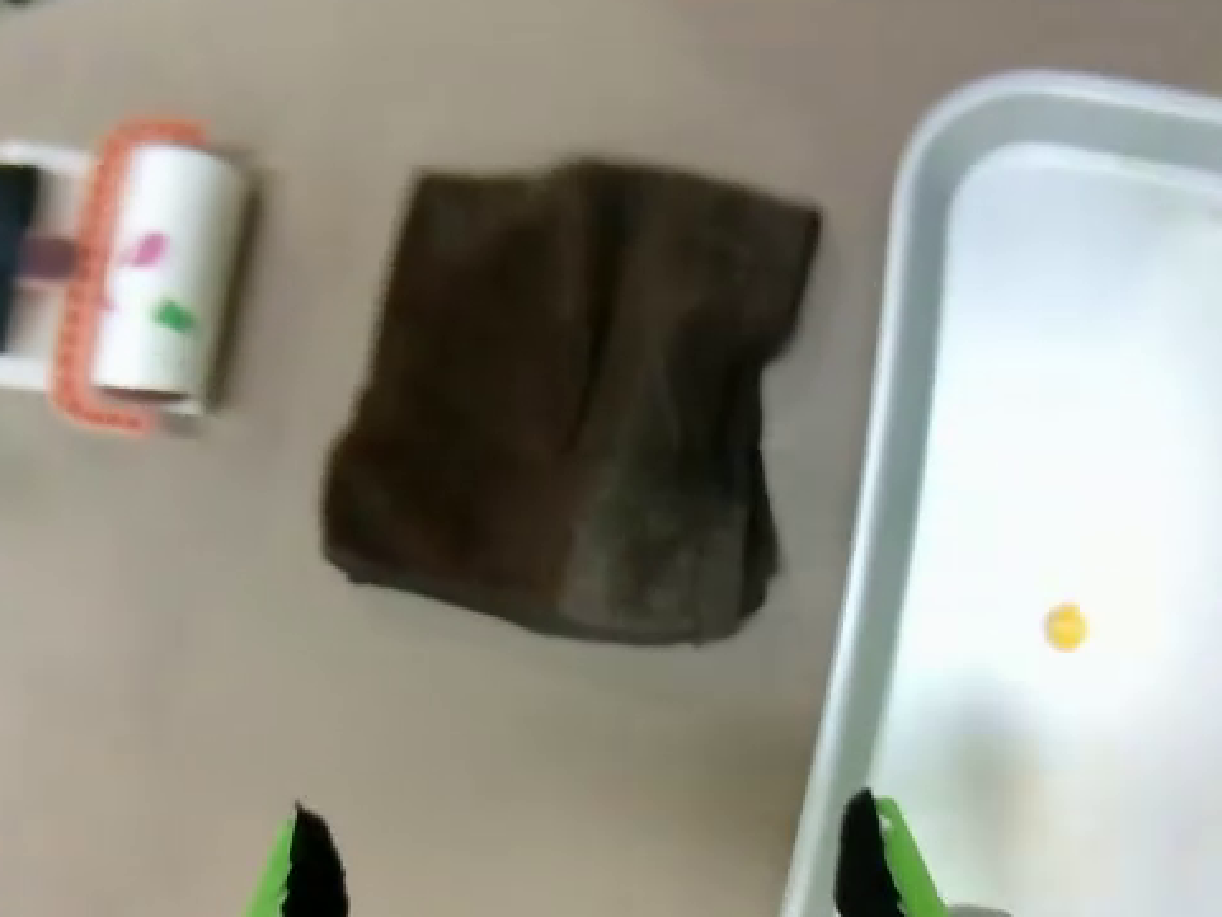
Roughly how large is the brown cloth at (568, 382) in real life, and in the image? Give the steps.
Actual span: about 16.5 cm
Edge pixels: (536, 630), (597, 162)
Span in the image = sqrt((597 - 536)^2 + (630 - 162)^2) = 472 px
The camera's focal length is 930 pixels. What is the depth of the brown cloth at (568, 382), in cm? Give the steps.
Distance from the camera = focal length * actual span / span in the image = 930 * 16.5 / 472 = 32.5 cm
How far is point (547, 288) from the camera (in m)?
0.312
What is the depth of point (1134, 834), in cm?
24.5
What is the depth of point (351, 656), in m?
0.362
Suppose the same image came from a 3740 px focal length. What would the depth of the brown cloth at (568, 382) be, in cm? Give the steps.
Distance from the camera = focal length * actual span / span in the image = 3740 * 16.5 / 472 = 130.7 cm
